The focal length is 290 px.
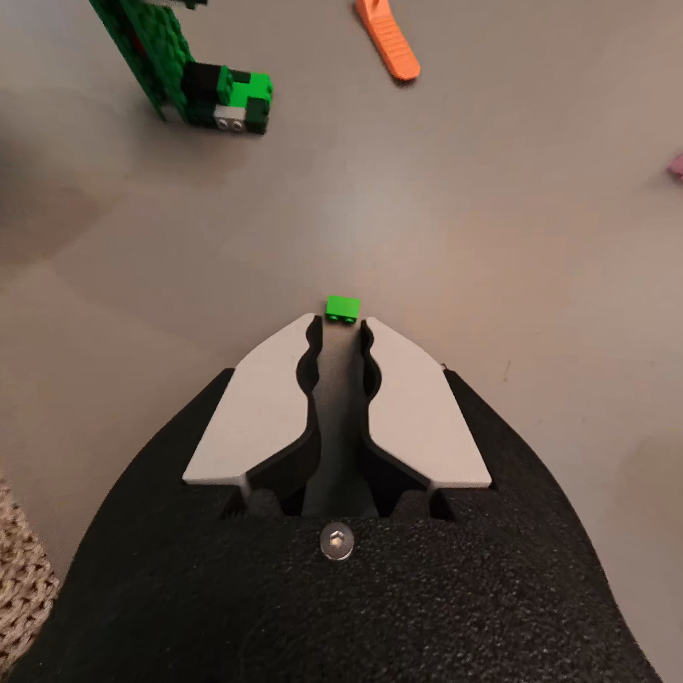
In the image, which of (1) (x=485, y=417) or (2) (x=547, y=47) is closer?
(1) (x=485, y=417)

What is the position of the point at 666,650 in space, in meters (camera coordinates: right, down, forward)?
(0.143, 0.136, 0.127)

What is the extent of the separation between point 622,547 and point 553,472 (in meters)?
0.043

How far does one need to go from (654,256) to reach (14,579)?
1.154 feet

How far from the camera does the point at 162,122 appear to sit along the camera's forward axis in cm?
16.7

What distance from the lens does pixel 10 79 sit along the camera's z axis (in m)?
0.166

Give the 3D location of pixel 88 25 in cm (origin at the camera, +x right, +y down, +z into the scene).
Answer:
(-15.4, -19.2, 17.5)

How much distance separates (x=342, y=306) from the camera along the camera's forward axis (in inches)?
5.57

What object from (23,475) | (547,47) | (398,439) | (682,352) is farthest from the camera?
(547,47)

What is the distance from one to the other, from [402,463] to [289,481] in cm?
2.7

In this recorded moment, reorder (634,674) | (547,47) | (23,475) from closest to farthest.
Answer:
(634,674)
(23,475)
(547,47)

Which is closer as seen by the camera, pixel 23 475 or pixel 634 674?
pixel 634 674

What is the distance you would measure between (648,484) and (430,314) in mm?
133

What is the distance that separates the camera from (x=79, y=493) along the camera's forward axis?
0.425ft

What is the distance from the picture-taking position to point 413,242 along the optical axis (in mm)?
160

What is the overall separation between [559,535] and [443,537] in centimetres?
2.3

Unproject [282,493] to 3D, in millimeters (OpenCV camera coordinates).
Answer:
(-15, 38, 72)

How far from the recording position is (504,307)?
156mm

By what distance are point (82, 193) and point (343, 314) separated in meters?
0.157

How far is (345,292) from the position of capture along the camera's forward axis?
15.3cm

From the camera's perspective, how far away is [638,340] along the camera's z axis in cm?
15.5

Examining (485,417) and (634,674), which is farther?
(485,417)

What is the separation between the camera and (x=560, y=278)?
160 mm
